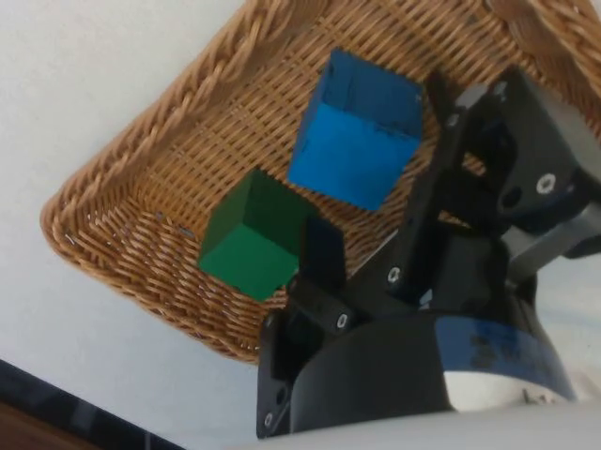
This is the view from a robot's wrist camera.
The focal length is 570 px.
Question: the depth at pixel column 454, row 48?
a: 19.6 in b: 11.2 in c: 6.4 in d: 3.7 in
Answer: b

Question: Determine the distance from pixel column 416, row 128 to pixel column 264, row 170.
a: 1.3 in b: 4.5 in c: 2.4 in
Answer: b

Question: Need to know how much deeper pixel column 264, row 170 is than pixel column 466, row 74.
a: 2.3 in b: 3.7 in
Answer: a

Question: I'm wondering how far pixel column 312, row 176 is from pixel column 466, row 74.
a: 6.1 in b: 3.8 in
Answer: b

Question: Range to pixel column 416, row 128?
a: 10.5 in b: 6.7 in
Answer: a

